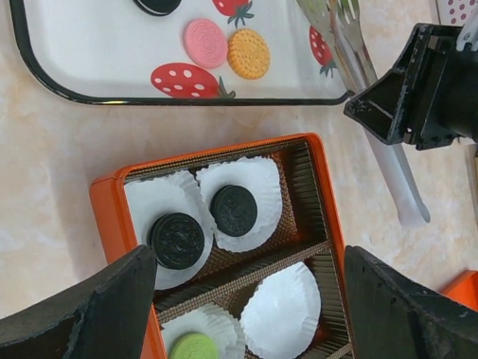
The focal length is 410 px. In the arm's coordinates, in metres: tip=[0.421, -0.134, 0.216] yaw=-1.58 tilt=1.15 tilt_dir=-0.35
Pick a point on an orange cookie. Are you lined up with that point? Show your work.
Orange cookie: at (248, 49)
Spot straight below the gripper: (92, 262)
Offset right in the image ≈ 0.127 m
Offset up in the image ≈ 0.205 m
Image right, in the arm's axes = (cos(yaw), sin(yaw)) = (cos(-1.58), sin(-1.58)) = (-0.009, -1.000)
Image up, in the arm's axes = (-sin(yaw), cos(yaw)) = (1.000, -0.009)
Move = offset right × image right + offset up × image up = 0.127 × (-0.009, -1.000) + 0.205 × (1.000, -0.009) = (0.204, -0.129) m
Target = tip + move = (0.421, -0.134) + (0.204, -0.129) = (0.625, -0.263) m
Distance to move = √(0.204² + (-0.129)²) = 0.241 m
Lined up (within 0.02 m)? 0.241 ≥ 0.02, so no
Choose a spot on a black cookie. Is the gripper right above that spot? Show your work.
Black cookie: at (234, 208)
Spot straight below the gripper: (92, 262)
Offset right in the image ≈ 0.117 m
Offset up in the image ≈ 0.049 m
Image right, in the arm's axes = (cos(yaw), sin(yaw)) = (cos(-1.58), sin(-1.58)) = (-0.009, -1.000)
Image up, in the arm's axes = (-sin(yaw), cos(yaw)) = (1.000, -0.009)
Move = offset right × image right + offset up × image up = 0.117 × (-0.009, -1.000) + 0.049 × (1.000, -0.009) = (0.048, -0.117) m
Target = tip + move = (0.421, -0.134) + (0.048, -0.117) = (0.469, -0.251) m
Distance to move = √(0.048² + (-0.117)²) = 0.126 m
Lined up (within 0.02 m)? 0.126 ≥ 0.02, so no
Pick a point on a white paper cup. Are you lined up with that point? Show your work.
White paper cup: at (284, 305)
Spot straight below the gripper: (92, 262)
Offset right in the image ≈ 0.185 m
Offset up in the image ≈ -0.038 m
Image right, in the arm's axes = (cos(yaw), sin(yaw)) = (cos(-1.58), sin(-1.58)) = (-0.009, -1.000)
Image up, in the arm's axes = (-sin(yaw), cos(yaw)) = (1.000, -0.009)
Move = offset right × image right + offset up × image up = 0.185 × (-0.009, -1.000) + (-0.038) × (1.000, -0.009) = (-0.040, -0.185) m
Target = tip + move = (0.421, -0.134) + (-0.040, -0.185) = (0.381, -0.319) m
Distance to move = √((-0.040)² + (-0.185)²) = 0.189 m
Lined up (within 0.02 m)? 0.189 ≥ 0.02, so no
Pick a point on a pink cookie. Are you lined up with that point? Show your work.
Pink cookie: at (203, 36)
Spot straight below the gripper: (92, 262)
Offset right in the image ≈ 0.080 m
Offset up in the image ≈ 0.204 m
Image right, in the arm's axes = (cos(yaw), sin(yaw)) = (cos(-1.58), sin(-1.58)) = (-0.009, -1.000)
Image up, in the arm's axes = (-sin(yaw), cos(yaw)) = (1.000, -0.009)
Move = offset right × image right + offset up × image up = 0.080 × (-0.009, -1.000) + 0.204 × (1.000, -0.009) = (0.203, -0.082) m
Target = tip + move = (0.421, -0.134) + (0.203, -0.082) = (0.624, -0.216) m
Distance to move = √(0.203² + (-0.082)²) = 0.219 m
Lined up (within 0.02 m)? 0.219 ≥ 0.02, so no
